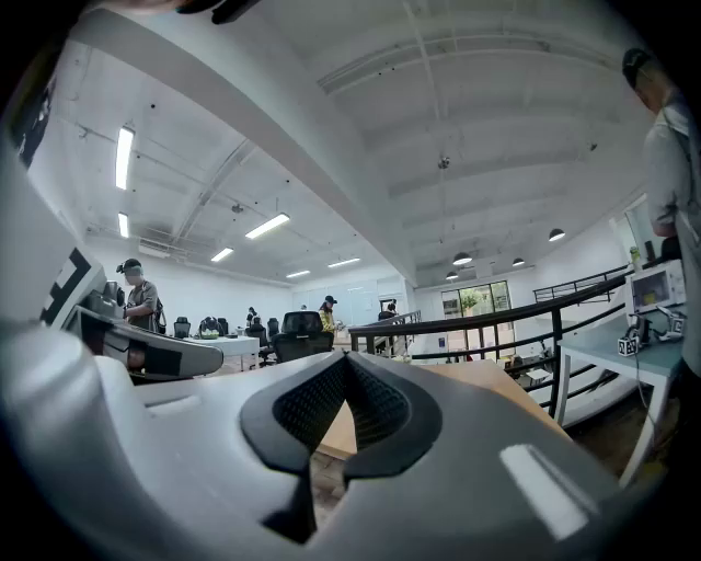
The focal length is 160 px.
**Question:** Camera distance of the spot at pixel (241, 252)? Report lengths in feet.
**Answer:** The depth is 18.8 feet.

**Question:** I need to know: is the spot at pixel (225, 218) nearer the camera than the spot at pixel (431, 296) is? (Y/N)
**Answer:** Y

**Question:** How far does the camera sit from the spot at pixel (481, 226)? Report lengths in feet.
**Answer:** I'd say 15.7 feet.

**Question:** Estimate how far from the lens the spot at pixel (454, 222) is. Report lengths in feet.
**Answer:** It's about 15.6 feet away.

